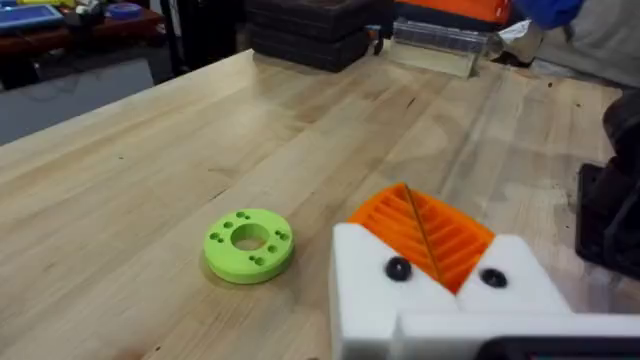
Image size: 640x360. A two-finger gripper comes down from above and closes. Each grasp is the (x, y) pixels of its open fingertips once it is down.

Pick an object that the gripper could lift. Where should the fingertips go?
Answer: [[252, 248], [302, 242]]

